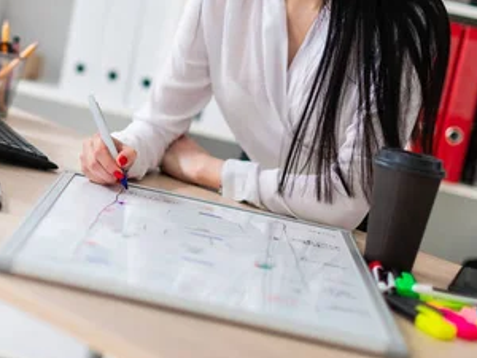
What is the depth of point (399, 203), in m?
1.089
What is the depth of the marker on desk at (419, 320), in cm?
93.4
